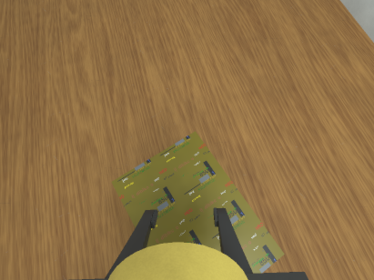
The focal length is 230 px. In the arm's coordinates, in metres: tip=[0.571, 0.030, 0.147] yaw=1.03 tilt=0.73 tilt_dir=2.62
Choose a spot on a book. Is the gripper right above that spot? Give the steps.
Book: pixel (192, 202)
Going straight down, the gripper lands at: (192, 220)
Error right in the image ≈ 0.001 m
Error up in the image ≈ 0.020 m
Image right, in the arm's axes = (cos(yaw), sin(yaw)) = (cos(1.03), sin(1.03)) = (0.515, 0.857)
Image up, in the arm's axes = (-sin(yaw), cos(yaw)) = (-0.857, 0.515)
Move = error right × image right + error up × image up = 0.001 × (0.515, 0.857) + 0.020 × (-0.857, 0.515) = (-0.017, 0.011) m
Goal = tip + move = (0.571, 0.030) + (-0.017, 0.011) = (0.554, 0.041) m
Length of the move = √((-0.017)² + 0.011²) = 0.02025 m
Lined up (within 0.02 m)? 0.02025 ≥ 0.02, so no
